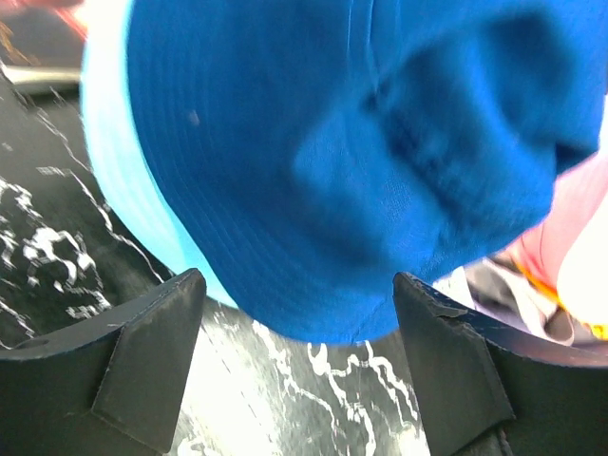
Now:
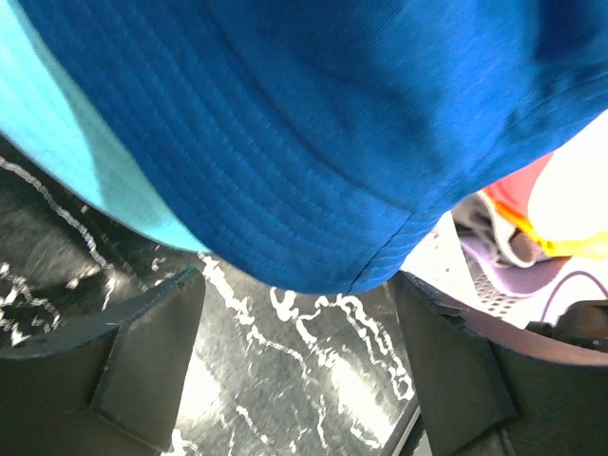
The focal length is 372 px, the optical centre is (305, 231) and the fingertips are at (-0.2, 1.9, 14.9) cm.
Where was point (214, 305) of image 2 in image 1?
[259, 354]
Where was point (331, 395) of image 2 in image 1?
[357, 449]
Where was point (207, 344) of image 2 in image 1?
[250, 386]
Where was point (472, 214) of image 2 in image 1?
[503, 290]
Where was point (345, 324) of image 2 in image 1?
[375, 384]
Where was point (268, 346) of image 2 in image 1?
[302, 395]
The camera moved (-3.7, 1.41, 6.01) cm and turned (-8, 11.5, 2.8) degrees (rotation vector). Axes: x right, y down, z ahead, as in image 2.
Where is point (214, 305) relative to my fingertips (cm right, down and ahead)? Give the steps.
Match in image 1: (259, 354)
Lens distortion: small
With the camera's turn undone = (259, 354) rotated by (8, -11.5, -2.8) degrees = (188, 306)
Disparity in x = 188 - 214 = -26 px
Pixels from centre = 188 - 305 = -117 px
Depth = (focal length * move right - pixels from centre * move ahead) / disparity = (372 * (-3.7) - (-117) * 6.01) / (-26) = (-1376.4 - (-703.17)) / (-26) = -673.23 / (-26) = 25.9 cm
Right of the camera = (x - centre x) * depth / focal length = (214 - 305) * 25.9 / 372 = -6.3 cm
Down from the camera = (y - centre y) * depth / focal length = (305 - 231) * 25.9 / 372 = 5.2 cm
Offset = (right, down, depth) - fingertips = (-6.3, 5.2, 25.9) - (-0.2, 1.9, 14.9) = (-6.1, 3.3, 11.0) cm
Is that point where the fingertips would close? no
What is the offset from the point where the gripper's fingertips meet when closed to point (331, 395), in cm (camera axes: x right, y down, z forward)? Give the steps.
Match in image 1: (357, 449)
Lens distortion: small
With the camera's turn undone = (357, 449) rotated by (8, -11.5, -2.8) degrees = (290, 382)
Disparity in x = 290 - 331 = -41 px
Pixels from centre = 290 - 305 = -15 px
Depth = (focal length * move right - pixels from centre * move ahead) / disparity = (372 * (-3.7) - (-15) * 6.01) / (-41) = (-1376.4 - (-90.15)) / (-41) = -1286.25 / (-41) = 31.4 cm
Right of the camera = (x - centre x) * depth / focal length = (331 - 305) * 31.4 / 372 = 2.2 cm
Down from the camera = (y - centre y) * depth / focal length = (395 - 231) * 31.4 / 372 = 13.8 cm
Offset = (right, down, depth) - fingertips = (2.2, 13.8, 31.4) - (-0.2, 1.9, 14.9) = (2.4, 11.9, 16.5) cm
Is that point where the fingertips would close? no
